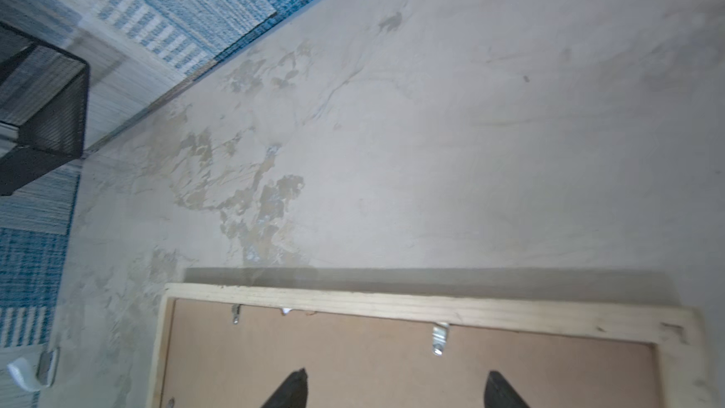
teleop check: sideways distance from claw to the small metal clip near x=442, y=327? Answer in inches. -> right: 1.3 inches
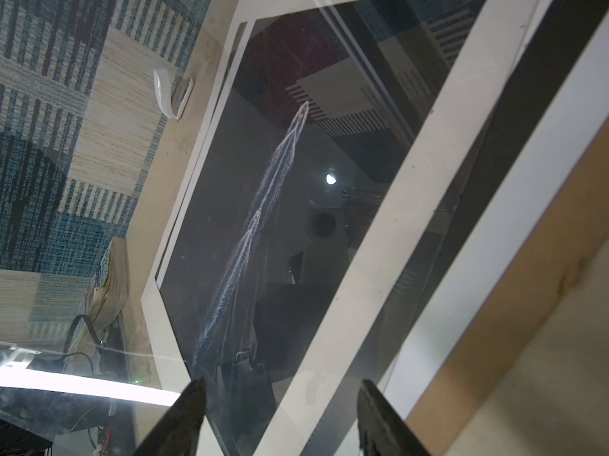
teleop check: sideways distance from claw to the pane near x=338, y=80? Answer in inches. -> right: 1.6 inches
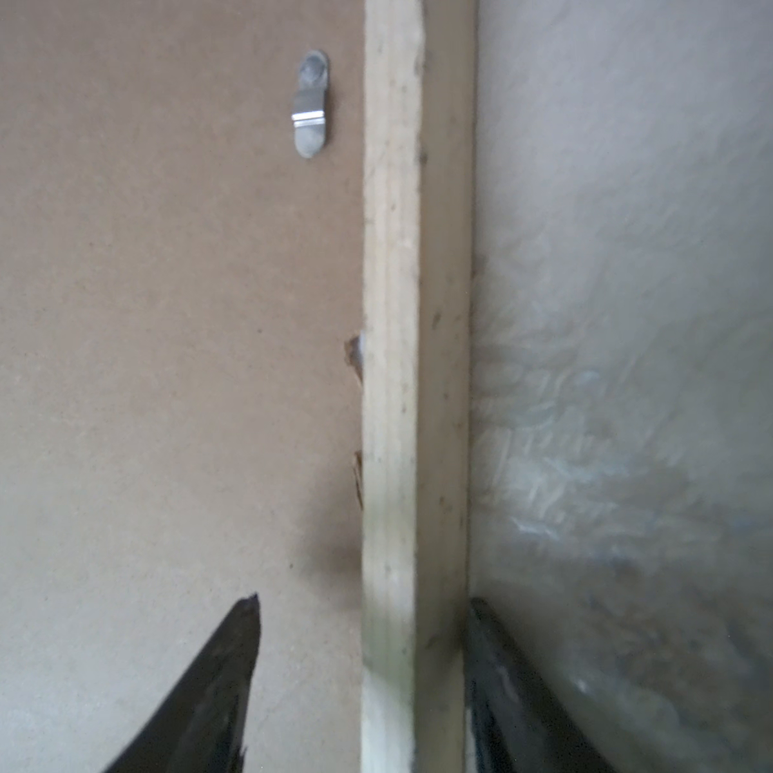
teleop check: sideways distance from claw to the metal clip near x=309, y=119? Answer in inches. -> left: 0.4 inches
